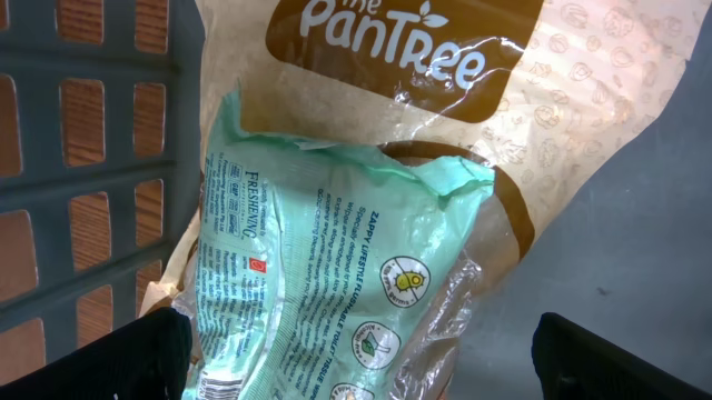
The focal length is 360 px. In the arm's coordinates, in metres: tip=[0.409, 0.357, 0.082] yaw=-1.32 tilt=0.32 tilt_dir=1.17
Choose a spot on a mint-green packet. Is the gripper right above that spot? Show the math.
Mint-green packet: pixel (333, 277)
Where the gripper would land: (353, 328)
Offset right in the image ≈ -0.006 m
Offset up in the image ≈ 0.014 m
Image right, in the arm's axes = (cos(yaw), sin(yaw)) = (cos(-1.32), sin(-1.32)) = (0.248, -0.969)
Image up, in the arm's axes = (-sin(yaw), cos(yaw)) = (0.969, 0.248)
Move = offset right × image right + offset up × image up = -0.006 × (0.248, -0.969) + 0.014 × (0.969, 0.248) = (0.012, 0.009) m
New position = tip + move = (0.409, 0.357) + (0.012, 0.009) = (0.421, 0.366) m
Length of the move = √(0.012² + 0.009²) = 0.015 m
Lined up (within 0.02 m)? 0.015 < 0.02, so yes
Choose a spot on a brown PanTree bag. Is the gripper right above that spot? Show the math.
Brown PanTree bag: pixel (557, 132)
Where the gripper would land: (353, 328)
Offset right in the image ≈ 0.050 m
Offset up in the image ≈ 0.050 m
Image right, in the arm's axes = (cos(yaw), sin(yaw)) = (cos(-1.32), sin(-1.32)) = (0.248, -0.969)
Image up, in the arm's axes = (-sin(yaw), cos(yaw)) = (0.969, 0.248)
Move = offset right × image right + offset up × image up = 0.050 × (0.248, -0.969) + 0.050 × (0.969, 0.248) = (0.061, -0.036) m
New position = tip + move = (0.409, 0.357) + (0.061, -0.036) = (0.470, 0.321) m
Length of the move = √(0.061² + (-0.036)²) = 0.071 m
Lined up (within 0.02 m)? 0.071 ≥ 0.02, so no
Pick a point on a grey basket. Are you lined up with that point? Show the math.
Grey basket: pixel (100, 177)
Where the gripper would land: (353, 328)
Offset right in the image ≈ -0.087 m
Offset up in the image ≈ 0.034 m
Image right, in the arm's axes = (cos(yaw), sin(yaw)) = (cos(-1.32), sin(-1.32)) = (0.248, -0.969)
Image up, in the arm's axes = (-sin(yaw), cos(yaw)) = (0.969, 0.248)
Move = offset right × image right + offset up × image up = -0.087 × (0.248, -0.969) + 0.034 × (0.969, 0.248) = (0.011, 0.093) m
New position = tip + move = (0.409, 0.357) + (0.011, 0.093) = (0.420, 0.450) m
Length of the move = √(0.011² + 0.093²) = 0.094 m
Lined up (within 0.02 m)? 0.094 ≥ 0.02, so no
